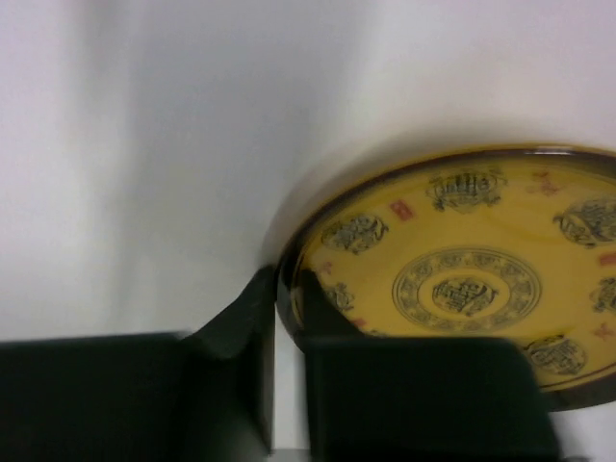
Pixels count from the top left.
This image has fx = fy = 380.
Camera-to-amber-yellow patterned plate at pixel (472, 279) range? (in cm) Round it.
14

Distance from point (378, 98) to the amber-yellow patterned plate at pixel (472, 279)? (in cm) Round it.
8

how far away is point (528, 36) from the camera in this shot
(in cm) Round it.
9

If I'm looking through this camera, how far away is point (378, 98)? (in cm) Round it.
10

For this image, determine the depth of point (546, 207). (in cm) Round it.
12

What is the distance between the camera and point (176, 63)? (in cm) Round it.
9

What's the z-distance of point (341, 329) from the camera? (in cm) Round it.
9

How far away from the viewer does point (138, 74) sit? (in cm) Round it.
9

